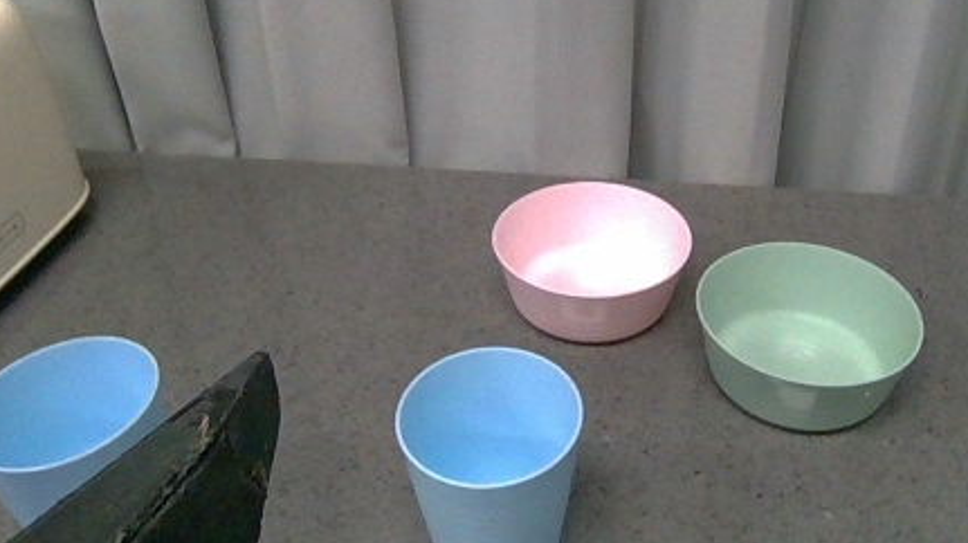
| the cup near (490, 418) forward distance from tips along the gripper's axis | 224 mm |
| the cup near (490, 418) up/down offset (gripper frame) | 232 mm down |
